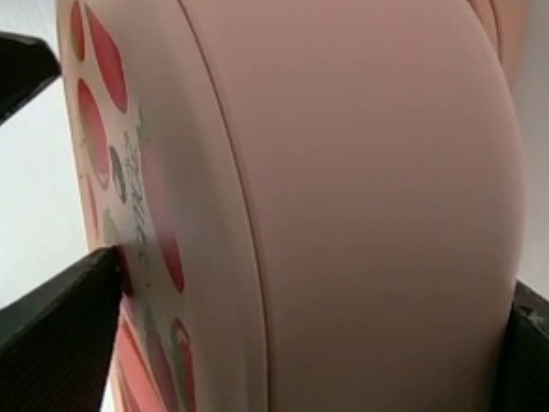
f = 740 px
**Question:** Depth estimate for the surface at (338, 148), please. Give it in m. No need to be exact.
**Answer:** 0.09

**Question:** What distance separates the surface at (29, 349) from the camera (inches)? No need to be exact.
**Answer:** 4

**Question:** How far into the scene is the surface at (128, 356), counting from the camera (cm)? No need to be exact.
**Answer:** 16

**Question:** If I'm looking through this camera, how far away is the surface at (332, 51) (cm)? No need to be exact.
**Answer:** 9

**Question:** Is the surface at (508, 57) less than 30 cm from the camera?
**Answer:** Yes

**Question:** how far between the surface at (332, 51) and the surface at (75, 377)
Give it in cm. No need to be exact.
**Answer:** 7

